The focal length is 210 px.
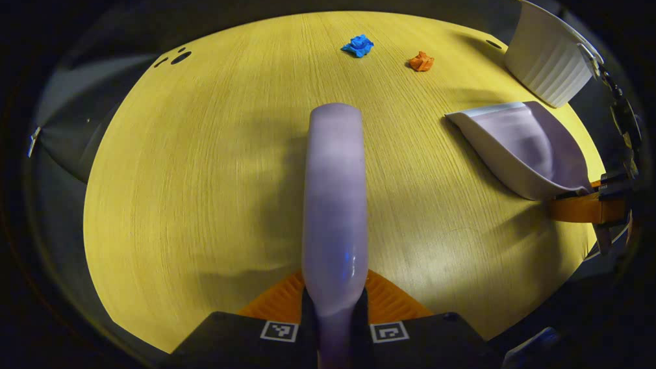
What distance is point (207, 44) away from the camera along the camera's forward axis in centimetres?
33.1

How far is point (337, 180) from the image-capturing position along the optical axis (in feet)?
0.384

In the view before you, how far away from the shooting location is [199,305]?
14.3cm

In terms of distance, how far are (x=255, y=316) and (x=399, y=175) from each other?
176 mm

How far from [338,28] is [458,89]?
0.923ft

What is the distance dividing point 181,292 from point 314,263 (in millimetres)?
172

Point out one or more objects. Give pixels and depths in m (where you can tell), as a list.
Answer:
- dustpan (521, 149)
- small lilac broom (333, 201): 0.113 m
- yellow wooden desktop (202, 188): 0.189 m
- orange scrap (421, 61): 0.232 m
- white ribbed garbage bin (547, 63)
- blue scrap (358, 45)

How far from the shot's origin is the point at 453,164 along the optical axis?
0.194 meters

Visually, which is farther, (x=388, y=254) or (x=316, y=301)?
(x=388, y=254)

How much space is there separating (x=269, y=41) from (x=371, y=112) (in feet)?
0.929

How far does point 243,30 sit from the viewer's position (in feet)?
1.136

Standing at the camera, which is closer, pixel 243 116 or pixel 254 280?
pixel 254 280

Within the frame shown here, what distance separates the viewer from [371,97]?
0.751 feet

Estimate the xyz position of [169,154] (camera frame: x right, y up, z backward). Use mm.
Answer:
(-206, 41, -209)

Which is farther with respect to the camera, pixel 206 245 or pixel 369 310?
pixel 206 245

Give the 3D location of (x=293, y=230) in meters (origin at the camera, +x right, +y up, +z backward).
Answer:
(-0.029, -0.045, -0.170)

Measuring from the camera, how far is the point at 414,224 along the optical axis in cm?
17.2

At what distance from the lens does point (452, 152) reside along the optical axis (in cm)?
19.9
